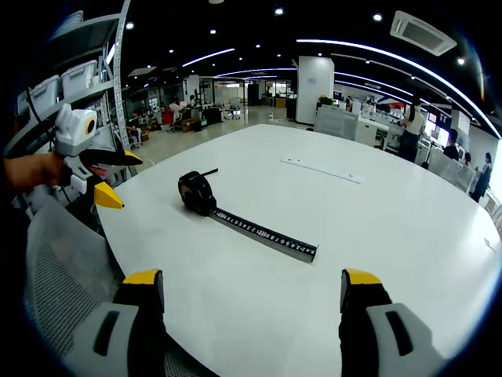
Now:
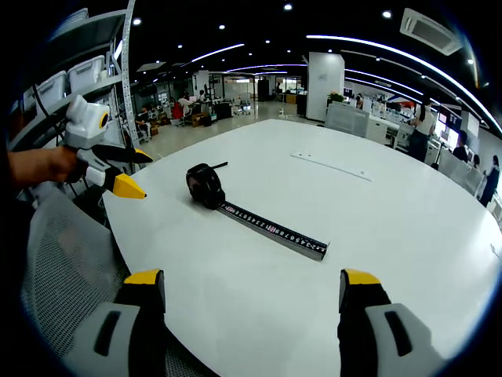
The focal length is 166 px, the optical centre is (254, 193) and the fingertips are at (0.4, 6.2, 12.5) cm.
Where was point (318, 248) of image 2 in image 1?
[308, 251]
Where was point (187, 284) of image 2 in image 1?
[183, 288]
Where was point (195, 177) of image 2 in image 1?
[187, 184]
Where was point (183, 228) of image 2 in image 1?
[176, 235]
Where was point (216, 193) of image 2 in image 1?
[207, 200]
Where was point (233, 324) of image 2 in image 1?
[228, 326]
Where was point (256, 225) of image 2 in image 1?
[247, 230]
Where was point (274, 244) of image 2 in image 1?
[266, 248]
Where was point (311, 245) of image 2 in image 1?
[300, 248]
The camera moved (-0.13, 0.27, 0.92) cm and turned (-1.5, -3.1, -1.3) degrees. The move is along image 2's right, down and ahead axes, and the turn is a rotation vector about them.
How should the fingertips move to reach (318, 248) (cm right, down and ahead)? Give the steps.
Match in image 1: (308, 251)
Lens distortion: small
Corrected for the turn = (308, 251) rotated by (1.5, 3.1, 1.3) degrees = (316, 249)
Parallax in x = 316 - 318 = -2 px, too small to triangulate
Depth by eye ≈ 24.1 cm
Right of the camera ≈ 10.3 cm
Down from the camera ≈ 8.7 cm
From the fingertips = (right, down, depth) - fingertips = (10.3, 8.7, 24.1) - (0.4, 6.2, 12.5) = (9.9, 2.5, 11.6) cm
If I closed now, would that point be between the fingertips? no
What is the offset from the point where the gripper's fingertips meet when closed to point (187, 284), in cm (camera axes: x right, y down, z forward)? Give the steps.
Match in image 1: (183, 288)
Lens distortion: too large to triangulate
Depth by eye ≈ 20.6 cm
Right of the camera ≈ -9.8 cm
Down from the camera ≈ 13.4 cm
From the fingertips = (right, down, depth) - fingertips = (-9.8, 13.4, 20.6) - (0.4, 6.2, 12.5) = (-10.2, 7.2, 8.1) cm
If I closed now, would that point be between the fingertips? no
